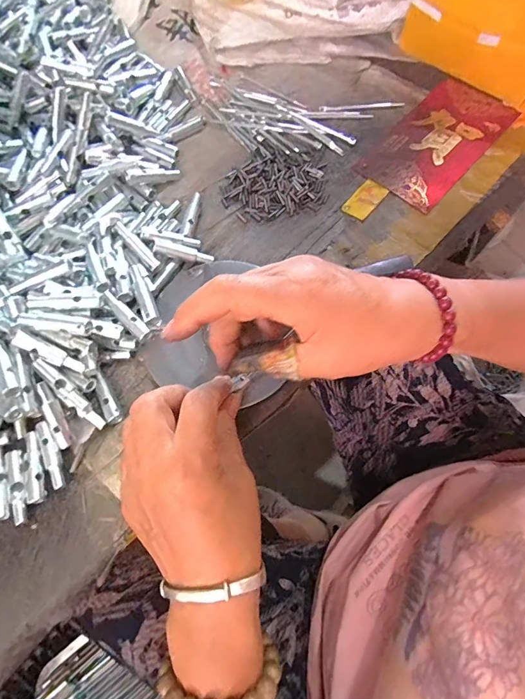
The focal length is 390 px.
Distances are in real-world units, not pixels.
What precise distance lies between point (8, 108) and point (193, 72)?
0.633ft

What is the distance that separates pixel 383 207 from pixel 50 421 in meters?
0.332

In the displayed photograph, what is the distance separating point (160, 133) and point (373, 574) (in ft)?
1.513

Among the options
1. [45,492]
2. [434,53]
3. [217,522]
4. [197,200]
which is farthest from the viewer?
[434,53]

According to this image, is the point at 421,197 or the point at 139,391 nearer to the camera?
the point at 139,391

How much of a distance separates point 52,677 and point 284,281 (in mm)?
593

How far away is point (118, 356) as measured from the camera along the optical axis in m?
0.312

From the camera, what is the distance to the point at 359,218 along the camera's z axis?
13.89 inches

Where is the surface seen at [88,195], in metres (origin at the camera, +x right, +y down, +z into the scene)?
(-0.152, -0.135, 0.345)

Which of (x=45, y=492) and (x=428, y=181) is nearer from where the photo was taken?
(x=45, y=492)

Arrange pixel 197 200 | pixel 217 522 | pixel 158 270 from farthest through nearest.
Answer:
pixel 197 200 > pixel 158 270 > pixel 217 522

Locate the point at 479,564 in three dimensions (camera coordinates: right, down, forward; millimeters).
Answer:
(141, 140, 249)

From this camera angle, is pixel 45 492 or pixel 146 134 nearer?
pixel 45 492

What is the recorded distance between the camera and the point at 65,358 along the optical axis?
0.947 feet

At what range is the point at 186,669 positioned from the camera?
0.736 feet

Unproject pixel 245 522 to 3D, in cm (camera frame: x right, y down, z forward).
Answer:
(-1.0, 10.3, 23.2)

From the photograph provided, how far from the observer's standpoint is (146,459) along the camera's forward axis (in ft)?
0.774

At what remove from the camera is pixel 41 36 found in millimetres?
398

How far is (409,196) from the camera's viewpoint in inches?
14.20

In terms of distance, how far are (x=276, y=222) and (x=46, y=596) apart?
0.336 meters

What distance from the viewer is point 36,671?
0.524 m

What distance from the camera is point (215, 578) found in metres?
0.223

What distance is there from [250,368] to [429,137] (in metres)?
0.307
